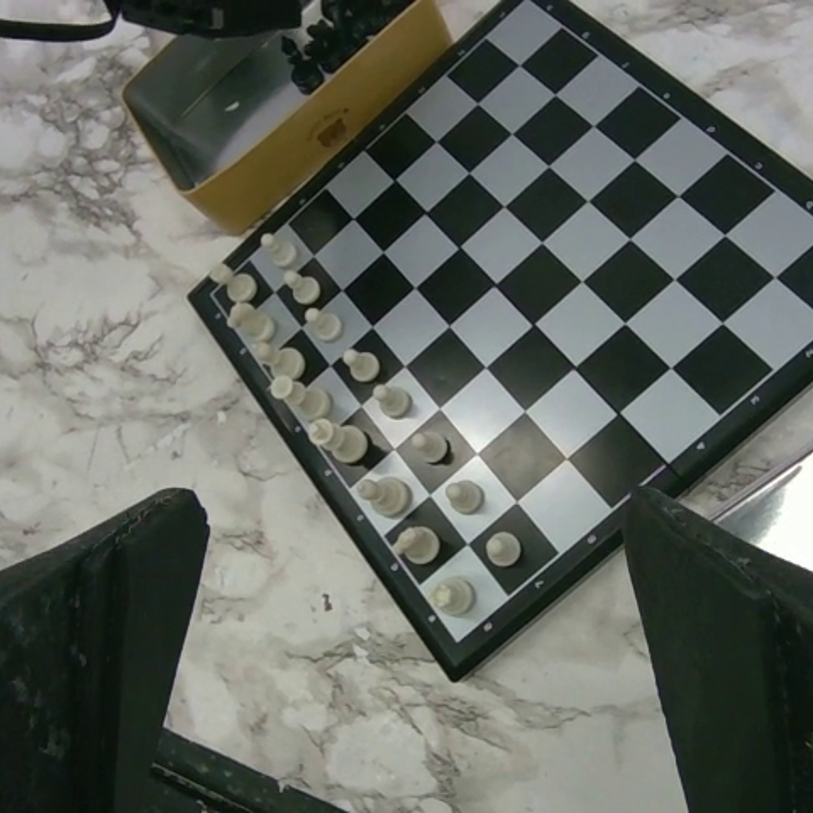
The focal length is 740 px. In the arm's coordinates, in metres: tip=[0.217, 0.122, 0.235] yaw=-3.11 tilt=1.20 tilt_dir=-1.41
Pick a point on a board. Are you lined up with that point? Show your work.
Board: pixel (593, 275)
Going straight down, the gripper lands at: (574, 581)
Error right in the picture ≈ 0.021 m
Error up in the picture ≈ 0.149 m
Picture right, in the arm's axes = (cos(yaw), sin(yaw)) = (cos(-3.11), sin(-3.11)) = (-1.000, -0.032)
Picture up, in the arm's axes = (-sin(yaw), cos(yaw)) = (0.032, -1.000)
Move = error right × picture right + error up × picture up = 0.021 × (-1.000, -0.032) + 0.149 × (0.032, -1.000) = (-0.016, -0.150) m
New position = tip + move = (0.217, 0.122) + (-0.016, -0.150) = (0.201, -0.028) m
Length of the move = √((-0.016)² + (-0.150)²) = 0.151 m
Lined up (within 0.02 m)? 0.151 ≥ 0.02, so no
